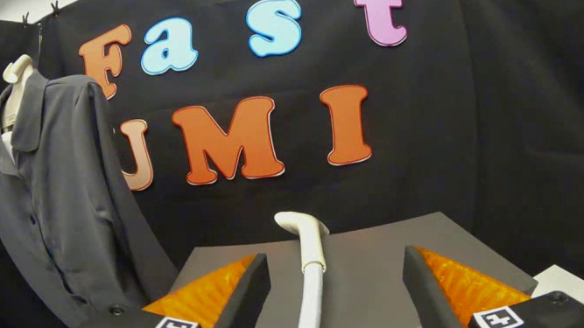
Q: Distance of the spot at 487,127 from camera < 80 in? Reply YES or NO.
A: YES.
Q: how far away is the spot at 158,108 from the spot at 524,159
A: 56.9 in.
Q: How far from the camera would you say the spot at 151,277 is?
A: 16.4 in.
